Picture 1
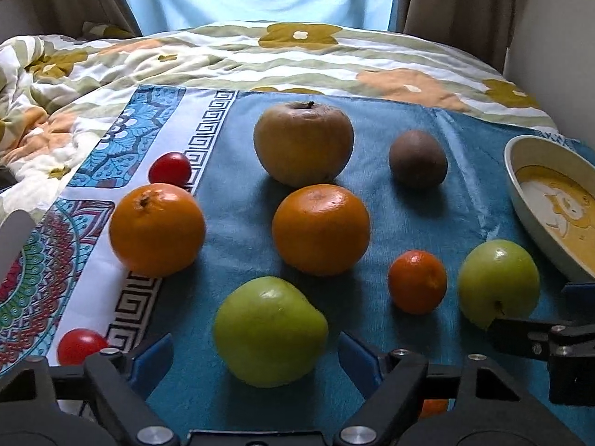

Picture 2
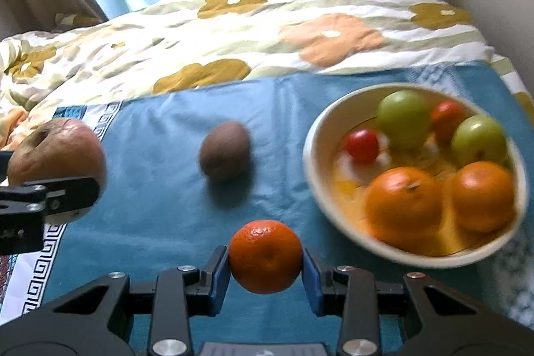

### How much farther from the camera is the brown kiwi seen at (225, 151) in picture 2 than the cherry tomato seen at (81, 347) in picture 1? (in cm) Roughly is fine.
12

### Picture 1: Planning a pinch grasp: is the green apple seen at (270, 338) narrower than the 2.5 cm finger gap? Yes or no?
no

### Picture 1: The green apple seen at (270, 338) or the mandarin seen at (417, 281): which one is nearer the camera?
green apple

